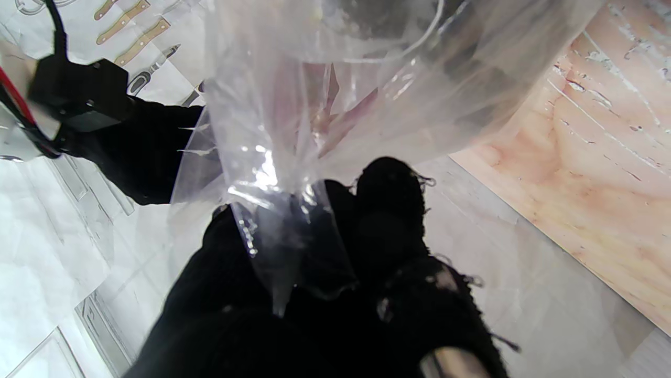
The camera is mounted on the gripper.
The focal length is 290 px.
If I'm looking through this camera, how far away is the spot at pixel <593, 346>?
Looking through the camera, the spot at pixel <593, 346> is about 41.6 cm away.
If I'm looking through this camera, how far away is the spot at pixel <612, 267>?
Looking through the camera, the spot at pixel <612, 267> is about 37.2 cm away.
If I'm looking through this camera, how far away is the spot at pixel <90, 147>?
Looking through the camera, the spot at pixel <90, 147> is about 22.2 cm away.
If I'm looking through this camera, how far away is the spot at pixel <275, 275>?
Looking through the camera, the spot at pixel <275, 275> is about 8.0 cm away.
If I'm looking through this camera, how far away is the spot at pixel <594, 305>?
Looking through the camera, the spot at pixel <594, 305> is about 42.6 cm away.
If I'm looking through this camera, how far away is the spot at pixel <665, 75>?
Looking through the camera, the spot at pixel <665, 75> is about 15.0 cm away.
